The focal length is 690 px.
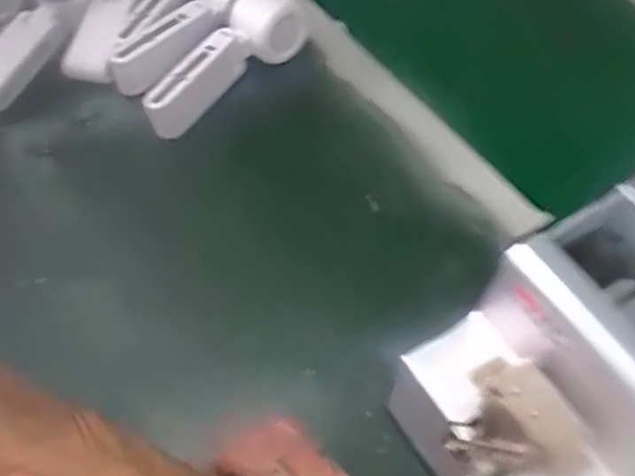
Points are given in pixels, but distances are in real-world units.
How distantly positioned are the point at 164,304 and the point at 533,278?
374 mm

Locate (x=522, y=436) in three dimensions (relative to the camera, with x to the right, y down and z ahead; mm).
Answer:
(104, 101, 355)

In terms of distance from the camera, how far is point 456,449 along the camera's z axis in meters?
0.373

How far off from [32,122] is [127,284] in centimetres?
16.4

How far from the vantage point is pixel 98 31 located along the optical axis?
22.44 inches

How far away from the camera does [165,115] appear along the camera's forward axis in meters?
0.553

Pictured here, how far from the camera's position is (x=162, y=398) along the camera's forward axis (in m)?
0.666

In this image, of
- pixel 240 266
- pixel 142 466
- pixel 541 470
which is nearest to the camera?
pixel 142 466

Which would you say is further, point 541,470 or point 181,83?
point 181,83

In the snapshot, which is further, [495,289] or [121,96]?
[121,96]

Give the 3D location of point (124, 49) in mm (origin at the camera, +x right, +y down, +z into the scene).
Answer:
(-156, -152, 554)

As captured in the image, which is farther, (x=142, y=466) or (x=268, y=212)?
(x=268, y=212)

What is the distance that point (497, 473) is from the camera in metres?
0.361

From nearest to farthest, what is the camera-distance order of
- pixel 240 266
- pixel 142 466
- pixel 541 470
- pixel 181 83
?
pixel 142 466, pixel 541 470, pixel 181 83, pixel 240 266

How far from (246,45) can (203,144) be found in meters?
0.089

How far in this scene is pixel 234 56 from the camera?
1.867 feet

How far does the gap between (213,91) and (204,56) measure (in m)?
0.032

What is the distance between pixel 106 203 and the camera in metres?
0.566

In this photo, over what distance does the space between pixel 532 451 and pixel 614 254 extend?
0.436ft

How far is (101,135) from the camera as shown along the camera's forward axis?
1.835ft

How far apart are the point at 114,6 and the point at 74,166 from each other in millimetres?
147

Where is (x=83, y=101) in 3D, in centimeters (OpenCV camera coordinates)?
(-19.0, -11.1, 55.5)

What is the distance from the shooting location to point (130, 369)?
2.147 ft
